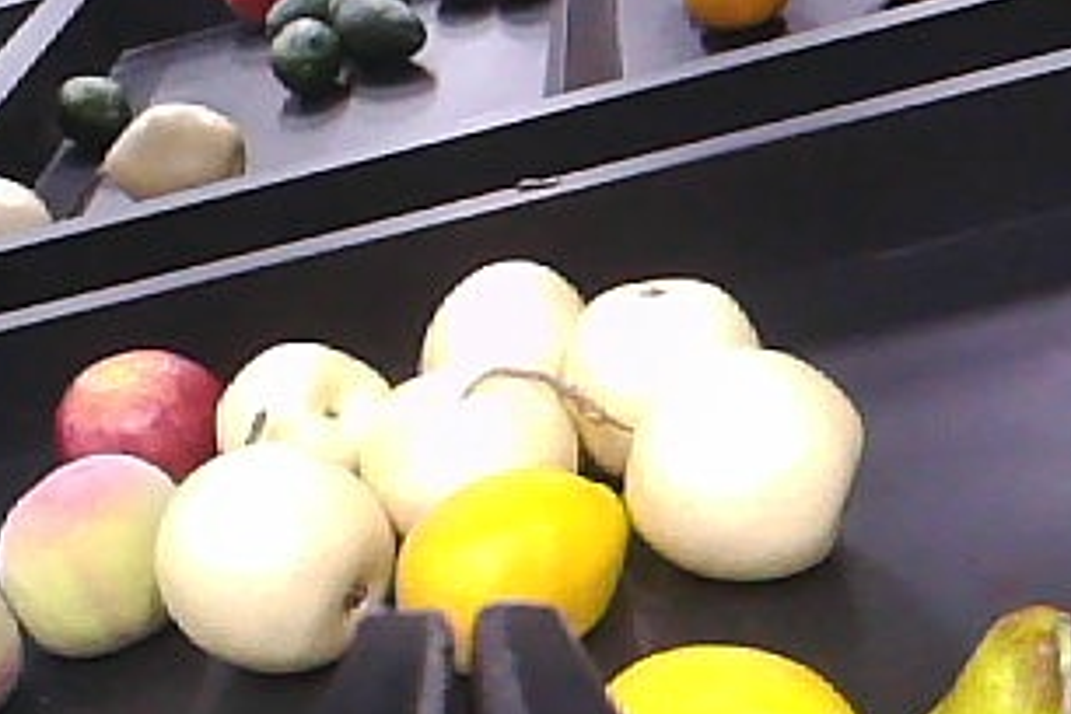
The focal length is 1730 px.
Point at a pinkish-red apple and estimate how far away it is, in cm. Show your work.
Pixel: (78, 540)
Edge pixels: (77, 656), (88, 457)
Size in pixels = √((88 − 77)² + (656 − 457)²) = 199 px
Physical size ≈ 7.9 cm
Distance = focal length × physical size / size in pixels = 1730 × 7.9 / 199 = 68.7 cm
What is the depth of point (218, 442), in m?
0.76
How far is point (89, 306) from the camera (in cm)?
85.0
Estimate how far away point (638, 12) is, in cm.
130.6
